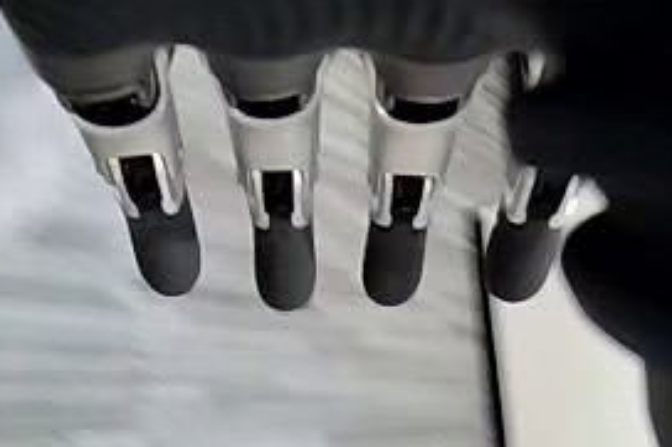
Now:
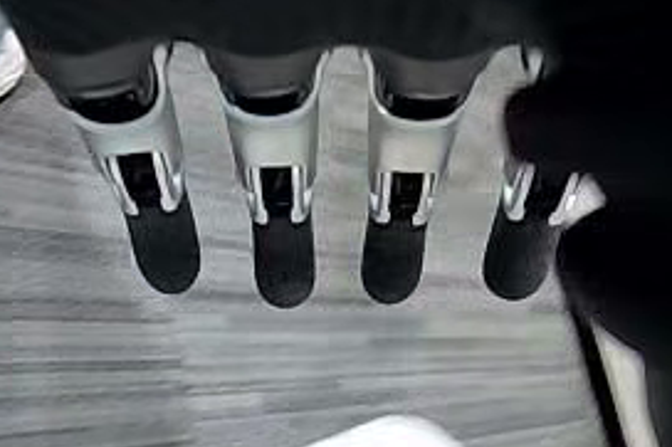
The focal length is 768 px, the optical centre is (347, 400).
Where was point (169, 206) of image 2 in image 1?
on the gripper
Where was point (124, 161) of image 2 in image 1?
on the gripper
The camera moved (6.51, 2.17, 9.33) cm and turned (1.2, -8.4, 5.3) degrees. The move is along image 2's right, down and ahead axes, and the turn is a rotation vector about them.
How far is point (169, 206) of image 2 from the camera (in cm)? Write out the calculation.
Same point in image 1: it moves with the camera, so can't triangulate
Estimated depth ≈ 15.6 cm
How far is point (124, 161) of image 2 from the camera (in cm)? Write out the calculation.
Same point in image 1: it moves with the camera, so can't triangulate
Estimated depth ≈ 14.2 cm
